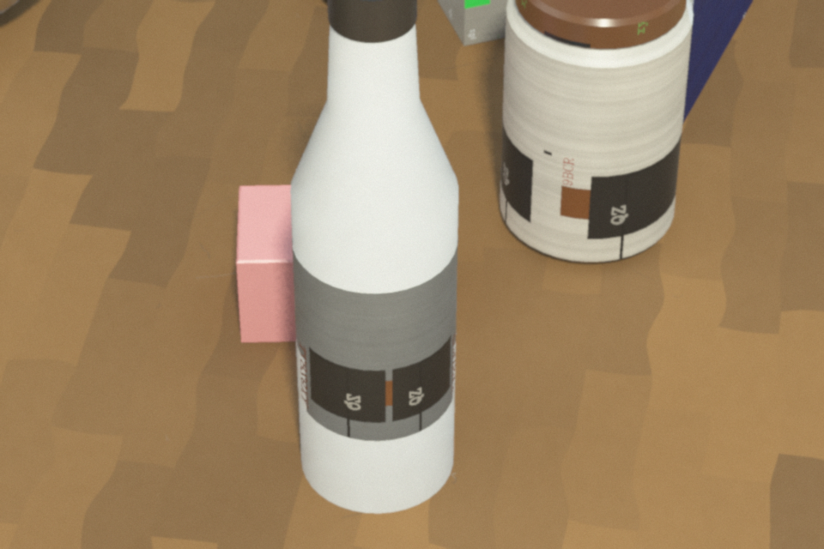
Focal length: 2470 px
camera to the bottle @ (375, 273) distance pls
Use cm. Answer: 86.7 cm
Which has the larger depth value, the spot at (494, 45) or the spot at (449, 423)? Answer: the spot at (494, 45)
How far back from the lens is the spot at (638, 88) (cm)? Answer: 99.1 cm
